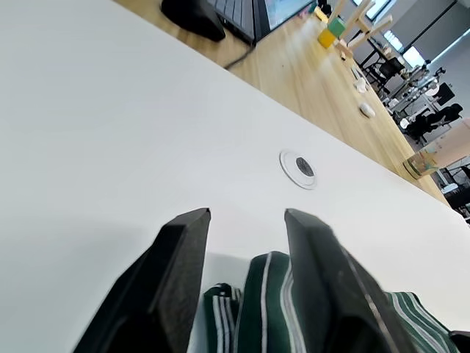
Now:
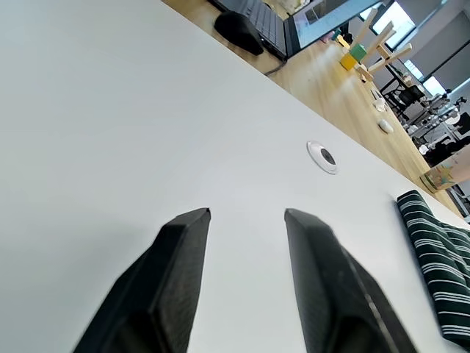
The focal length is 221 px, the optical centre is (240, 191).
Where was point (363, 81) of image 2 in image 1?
[343, 59]
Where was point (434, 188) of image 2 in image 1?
[417, 174]
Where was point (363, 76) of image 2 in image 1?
[343, 54]
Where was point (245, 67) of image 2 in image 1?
[201, 60]
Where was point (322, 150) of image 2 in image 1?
[298, 159]
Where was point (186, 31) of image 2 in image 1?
[117, 20]
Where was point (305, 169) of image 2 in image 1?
[277, 188]
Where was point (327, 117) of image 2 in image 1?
[303, 110]
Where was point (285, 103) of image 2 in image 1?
[252, 102]
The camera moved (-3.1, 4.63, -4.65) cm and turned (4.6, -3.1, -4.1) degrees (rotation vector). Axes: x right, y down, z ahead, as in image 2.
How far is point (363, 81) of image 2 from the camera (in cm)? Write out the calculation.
Match in image 1: (343, 59)
Lens distortion: small
With the camera's turn undone = (343, 59) rotated by (-4.6, 3.1, 4.1) degrees = (362, 87)
Parallax in y = 87 - 81 = 6 px, too small to triangulate
Depth by eye ~ 95.0 cm
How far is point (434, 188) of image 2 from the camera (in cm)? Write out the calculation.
Match in image 1: (417, 174)
Lens distortion: small
With the camera's turn undone = (417, 174) rotated by (-4.6, 3.1, 4.1) degrees = (438, 205)
Parallax in y = 205 - 188 = 17 px
Pixels from centre = 205 - 191 = 14 px
Depth = (focal length * move down - pixels from centre * move ahead) / parallax = (221 * 4.63 - 14 * (-4.65)) / 17 = (1023.23 - (-65.1)) / 17 = 1088.33 / 17 = 64.0 cm
